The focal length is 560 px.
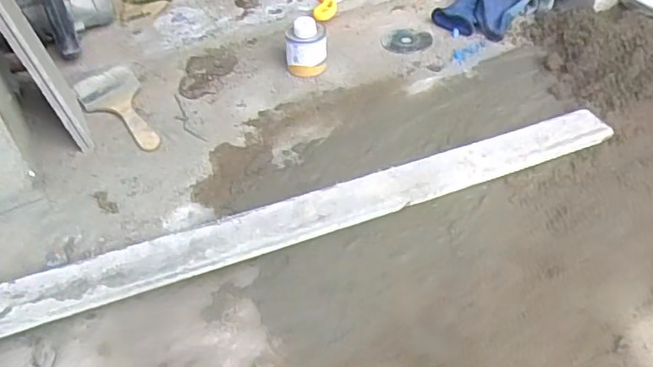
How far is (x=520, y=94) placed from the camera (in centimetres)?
88.7

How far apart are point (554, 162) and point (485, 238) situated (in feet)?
0.582

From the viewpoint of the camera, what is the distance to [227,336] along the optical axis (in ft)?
2.055

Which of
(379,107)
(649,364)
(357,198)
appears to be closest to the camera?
(649,364)

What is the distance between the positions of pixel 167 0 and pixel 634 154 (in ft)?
2.744

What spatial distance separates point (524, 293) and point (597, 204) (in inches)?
7.28

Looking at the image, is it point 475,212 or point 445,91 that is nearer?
point 475,212

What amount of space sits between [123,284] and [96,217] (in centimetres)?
14.1

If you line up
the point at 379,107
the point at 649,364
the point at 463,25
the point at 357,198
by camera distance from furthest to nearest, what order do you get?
the point at 463,25
the point at 379,107
the point at 357,198
the point at 649,364

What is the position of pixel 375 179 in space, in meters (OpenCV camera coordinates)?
(0.065, -0.005, 0.740)

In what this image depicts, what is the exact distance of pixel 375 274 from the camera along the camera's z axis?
670mm

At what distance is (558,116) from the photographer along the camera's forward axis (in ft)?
2.724

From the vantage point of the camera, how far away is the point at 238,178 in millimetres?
771

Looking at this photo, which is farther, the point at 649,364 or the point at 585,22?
the point at 585,22

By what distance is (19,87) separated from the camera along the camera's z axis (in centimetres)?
83.6

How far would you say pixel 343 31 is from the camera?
1.011 m

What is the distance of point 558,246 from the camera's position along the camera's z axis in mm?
693

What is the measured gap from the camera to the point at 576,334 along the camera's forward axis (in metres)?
0.612

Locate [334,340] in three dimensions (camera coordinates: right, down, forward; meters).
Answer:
(0.009, 0.172, 0.620)

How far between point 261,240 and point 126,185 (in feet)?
0.724

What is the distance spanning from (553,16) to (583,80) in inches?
7.24

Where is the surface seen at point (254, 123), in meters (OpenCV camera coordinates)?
(-0.107, -0.088, 0.838)

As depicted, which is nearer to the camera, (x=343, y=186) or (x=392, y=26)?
(x=343, y=186)
